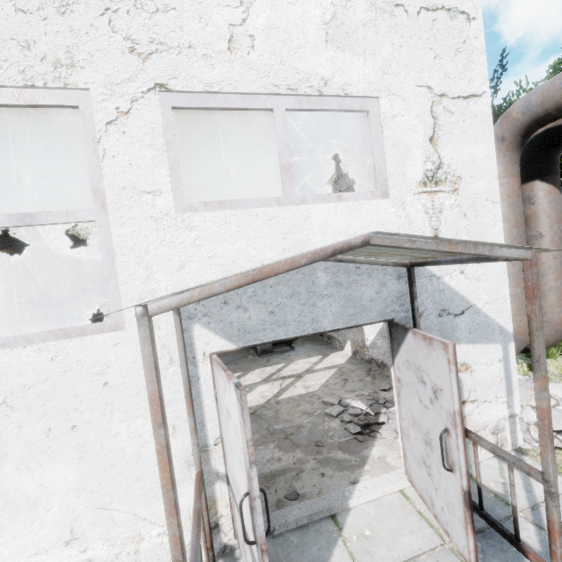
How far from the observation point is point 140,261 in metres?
2.99

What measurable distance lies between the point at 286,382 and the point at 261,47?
6.97 m

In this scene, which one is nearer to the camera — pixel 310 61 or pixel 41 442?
pixel 41 442

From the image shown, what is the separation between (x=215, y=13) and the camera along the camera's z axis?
124 inches

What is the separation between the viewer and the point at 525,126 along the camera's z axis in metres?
4.37

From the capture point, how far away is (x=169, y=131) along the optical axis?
308 cm

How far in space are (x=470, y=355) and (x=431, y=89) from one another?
376 centimetres

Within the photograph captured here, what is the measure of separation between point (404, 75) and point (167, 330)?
4.42 meters

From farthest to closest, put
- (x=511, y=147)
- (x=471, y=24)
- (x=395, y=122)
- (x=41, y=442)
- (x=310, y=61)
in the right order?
(x=511, y=147), (x=471, y=24), (x=395, y=122), (x=310, y=61), (x=41, y=442)

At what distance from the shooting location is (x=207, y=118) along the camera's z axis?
6.82 meters

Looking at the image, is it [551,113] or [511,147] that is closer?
[551,113]

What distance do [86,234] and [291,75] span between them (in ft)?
63.3

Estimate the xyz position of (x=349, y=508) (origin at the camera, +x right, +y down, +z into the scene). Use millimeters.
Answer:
(867, 2902, 3578)

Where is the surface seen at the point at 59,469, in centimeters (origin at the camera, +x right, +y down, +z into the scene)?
(-222, 189, 281)

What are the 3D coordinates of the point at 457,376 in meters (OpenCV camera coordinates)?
(1.61, 0.87, 2.57)

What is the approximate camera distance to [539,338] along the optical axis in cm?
229

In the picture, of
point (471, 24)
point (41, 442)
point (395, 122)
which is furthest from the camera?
point (471, 24)

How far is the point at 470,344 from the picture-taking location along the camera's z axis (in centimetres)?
404

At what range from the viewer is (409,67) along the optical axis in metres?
3.77

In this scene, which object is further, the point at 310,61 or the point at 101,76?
the point at 310,61

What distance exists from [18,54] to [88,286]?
50.4 feet

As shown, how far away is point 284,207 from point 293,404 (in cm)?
470

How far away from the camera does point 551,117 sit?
4.11 meters
